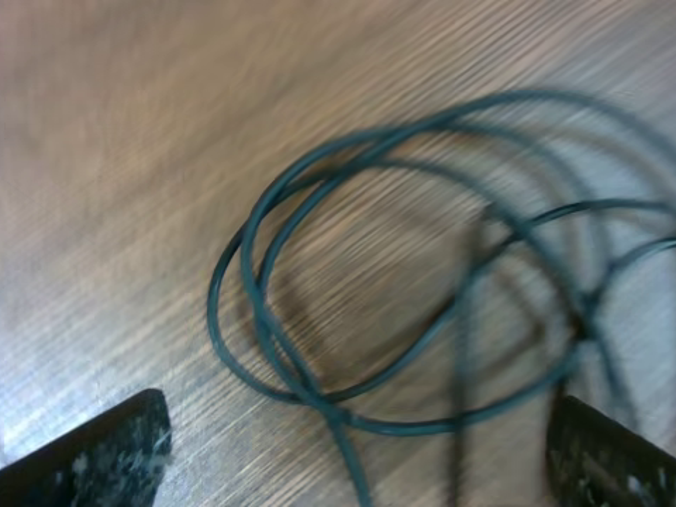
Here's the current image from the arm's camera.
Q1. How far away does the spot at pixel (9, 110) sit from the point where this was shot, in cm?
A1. Roughly 17 centimeters.

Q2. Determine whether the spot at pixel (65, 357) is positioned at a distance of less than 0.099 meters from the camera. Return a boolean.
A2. False

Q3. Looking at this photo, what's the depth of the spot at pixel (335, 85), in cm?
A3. Roughly 17 centimeters.

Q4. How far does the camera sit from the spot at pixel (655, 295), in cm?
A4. Roughly 17 centimeters.

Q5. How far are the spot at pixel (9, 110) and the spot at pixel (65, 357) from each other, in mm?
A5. Roughly 91 millimeters.

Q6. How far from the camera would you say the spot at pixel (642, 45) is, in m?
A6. Roughly 0.18 meters.

